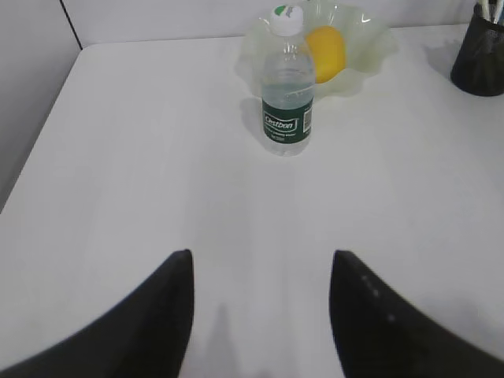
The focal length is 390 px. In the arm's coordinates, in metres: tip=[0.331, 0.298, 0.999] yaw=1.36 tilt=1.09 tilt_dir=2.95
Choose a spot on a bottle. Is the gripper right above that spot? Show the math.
Bottle: at (287, 84)
Where the gripper would land: below the picture
Error right in the picture: about 0.029 m
Error up in the picture: about 0.280 m
Picture right, in the arm's axes = (cos(yaw), sin(yaw)) = (cos(1.36), sin(1.36)) = (0.209, 0.978)
Picture up, in the arm's axes = (-sin(yaw), cos(yaw)) = (-0.978, 0.209)
Move = error right * picture right + error up * picture up = 0.029 * (0.209, 0.978) + 0.280 * (-0.978, 0.209) = (-0.268, 0.087) m
Target = tip + move = (0.331, 0.298) + (-0.268, 0.087) = (0.063, 0.385) m
Length of the move = sqrt((-0.268)^2 + 0.087^2) = 0.282 m
Lined up (within 0.02 m)? 0.282 >= 0.02, so no
